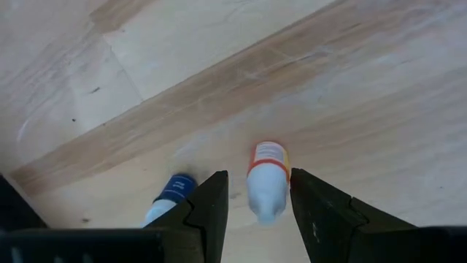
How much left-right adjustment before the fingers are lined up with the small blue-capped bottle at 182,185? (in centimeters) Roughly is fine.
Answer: Just about 4 cm to the left.
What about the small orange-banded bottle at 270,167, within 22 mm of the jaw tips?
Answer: yes
